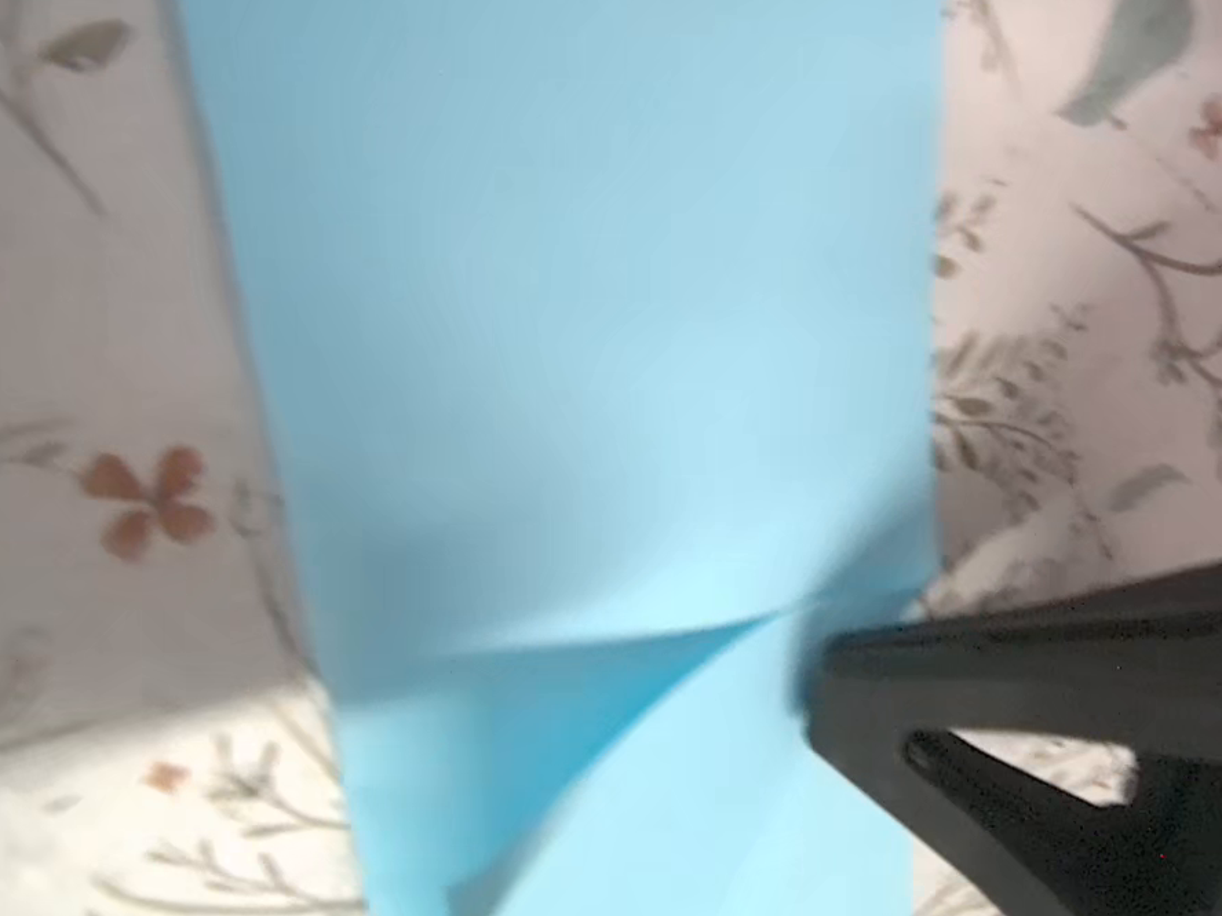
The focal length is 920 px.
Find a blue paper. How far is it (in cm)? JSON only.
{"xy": [560, 32], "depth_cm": 10.9}
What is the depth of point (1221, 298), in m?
0.185
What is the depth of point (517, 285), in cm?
11.5
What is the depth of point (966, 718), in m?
0.138
